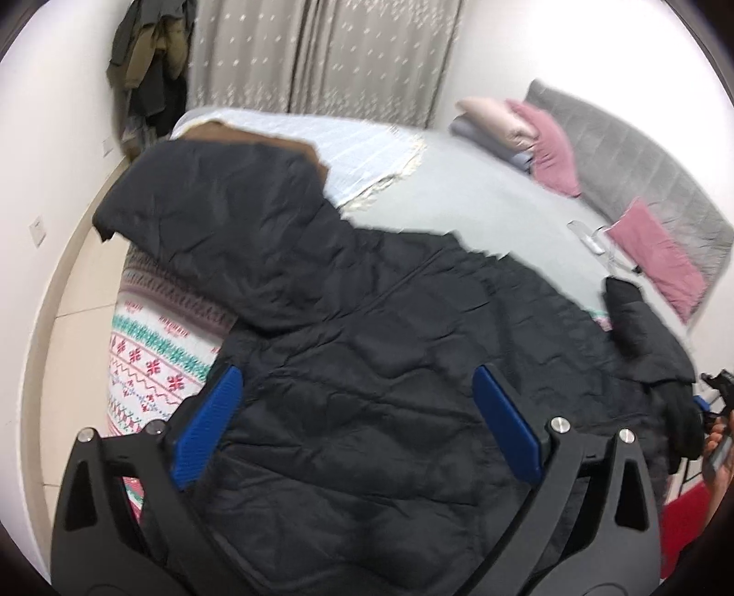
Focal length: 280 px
distant one of the patterned blanket at (152,358), point (525,430): The patterned blanket at (152,358)
camera range to the large black padded jacket at (367,321): 279 millimeters
point (132,159) z distance from camera: 1411 millimeters
line length the large black padded jacket at (367,321) to the patterned blanket at (152,358): 215 millimeters
